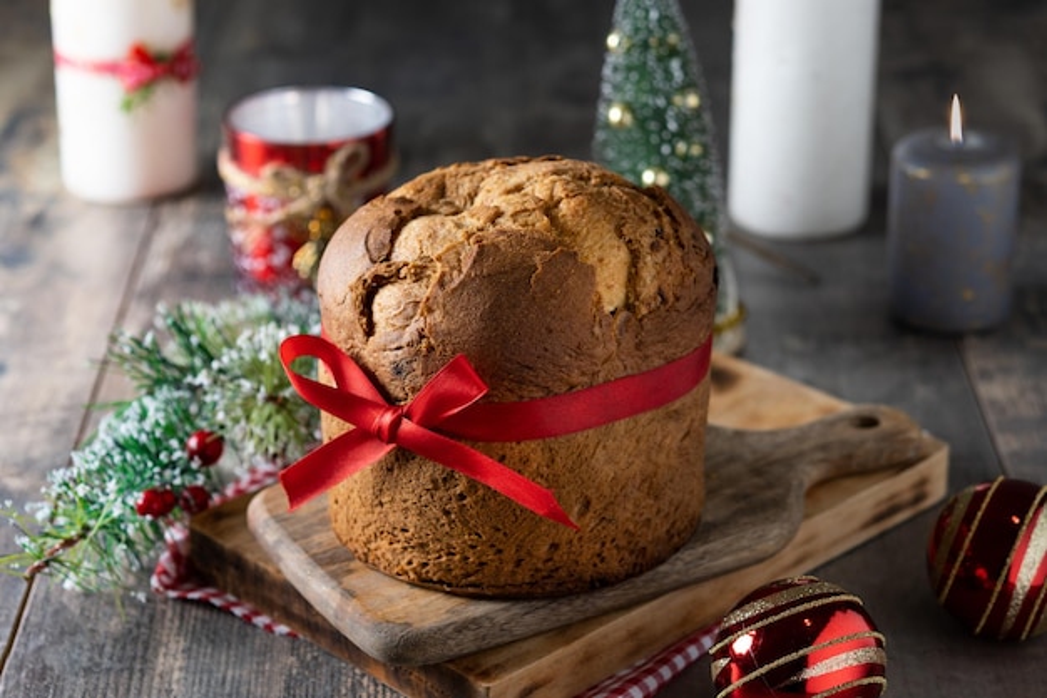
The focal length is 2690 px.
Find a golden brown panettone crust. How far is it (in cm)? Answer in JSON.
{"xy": [526, 338], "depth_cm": 95.0}
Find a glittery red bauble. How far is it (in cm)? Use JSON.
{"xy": [992, 558], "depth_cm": 100.2}
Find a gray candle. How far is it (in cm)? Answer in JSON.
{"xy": [952, 228], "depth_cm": 127.6}
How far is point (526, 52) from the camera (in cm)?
167.4
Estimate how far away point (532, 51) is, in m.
1.677
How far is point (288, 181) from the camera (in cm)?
130.9
